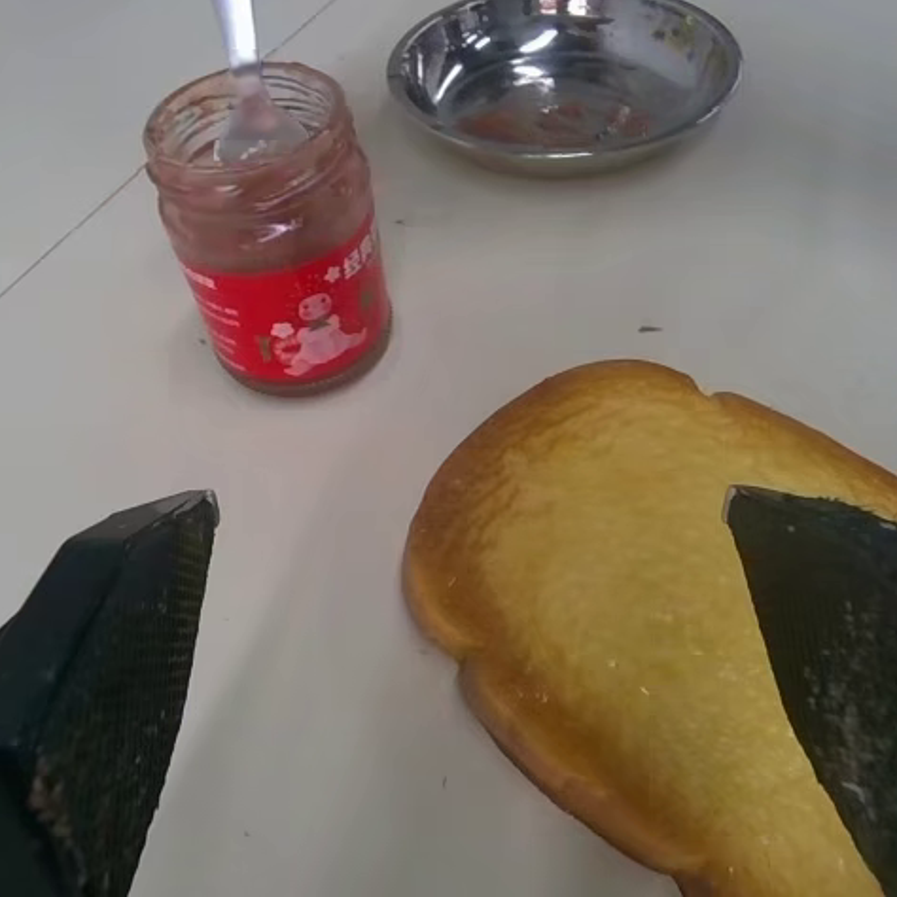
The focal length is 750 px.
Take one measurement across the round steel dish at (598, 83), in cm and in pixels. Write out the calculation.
Real size ≈ 13.7 cm
Endpoints: (388, 83), (737, 83)
Size in pixels = 737 - 388 = 349 px
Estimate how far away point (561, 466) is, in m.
0.188
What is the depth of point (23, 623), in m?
0.065
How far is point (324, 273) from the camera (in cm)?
20.2
